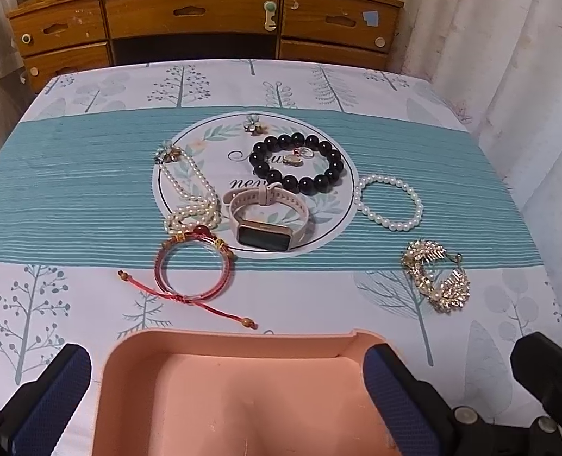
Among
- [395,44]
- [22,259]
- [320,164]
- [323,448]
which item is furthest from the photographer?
[395,44]

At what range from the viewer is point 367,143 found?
15.15 inches

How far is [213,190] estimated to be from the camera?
303mm

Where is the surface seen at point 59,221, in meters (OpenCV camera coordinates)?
(-0.207, -0.008, 0.266)

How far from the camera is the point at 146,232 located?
271 millimetres

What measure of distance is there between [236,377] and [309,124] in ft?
0.983

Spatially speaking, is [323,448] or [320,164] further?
[320,164]

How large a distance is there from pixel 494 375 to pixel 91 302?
0.345 m

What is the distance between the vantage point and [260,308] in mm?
244

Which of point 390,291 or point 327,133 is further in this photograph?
point 327,133

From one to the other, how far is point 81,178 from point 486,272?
0.428m

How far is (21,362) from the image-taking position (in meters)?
0.183

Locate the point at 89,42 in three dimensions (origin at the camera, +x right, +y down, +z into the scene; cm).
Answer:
(-55.4, -58.4, 78.4)

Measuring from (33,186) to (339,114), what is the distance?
1.248 ft

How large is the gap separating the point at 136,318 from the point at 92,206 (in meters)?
0.129

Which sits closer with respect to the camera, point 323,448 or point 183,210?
point 323,448

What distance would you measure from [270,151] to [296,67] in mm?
227

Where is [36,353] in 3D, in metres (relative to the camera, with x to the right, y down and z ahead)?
(-0.183, 0.096, 0.190)

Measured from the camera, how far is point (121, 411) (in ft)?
0.553

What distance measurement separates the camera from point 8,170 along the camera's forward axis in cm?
29.9

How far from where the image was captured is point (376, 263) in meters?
0.281

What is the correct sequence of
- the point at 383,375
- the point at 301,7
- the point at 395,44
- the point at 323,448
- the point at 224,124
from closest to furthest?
the point at 383,375 < the point at 323,448 < the point at 224,124 < the point at 301,7 < the point at 395,44

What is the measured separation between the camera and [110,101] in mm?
391
